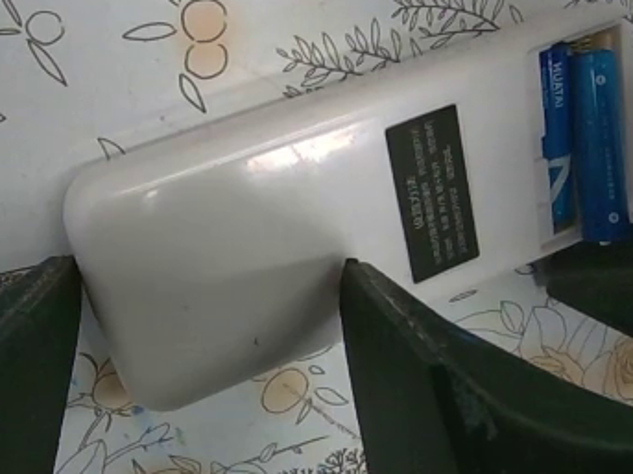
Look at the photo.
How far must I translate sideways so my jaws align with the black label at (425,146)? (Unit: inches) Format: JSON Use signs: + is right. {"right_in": 1.7}
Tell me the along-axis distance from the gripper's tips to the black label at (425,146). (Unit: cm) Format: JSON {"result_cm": 2.0}
